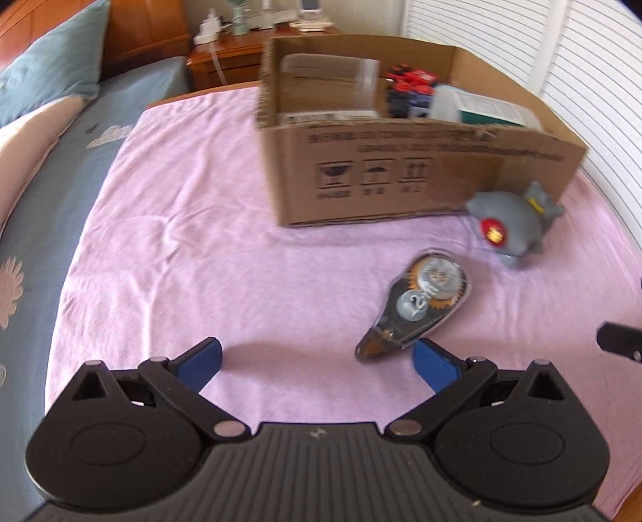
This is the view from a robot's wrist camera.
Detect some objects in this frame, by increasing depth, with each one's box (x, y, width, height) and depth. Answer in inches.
- black correction tape dispenser: [26, 338, 583, 184]; 1.9 in
- gray plush toy: [466, 181, 98, 86]; 6.0 in
- black correction tape dispenser: [355, 249, 116, 112]; 6.3 in
- brown cardboard box: [257, 35, 330, 190]; 6.4 in
- clear plastic container: [430, 85, 112, 46]; 6.4 in
- red toy: [386, 65, 51, 53]; 8.9 in
- clear plastic container: [280, 53, 99, 59]; 9.8 in
- wooden nightstand: [188, 23, 151, 67]; 26.1 in
- white power adapter: [194, 8, 27, 37]; 27.0 in

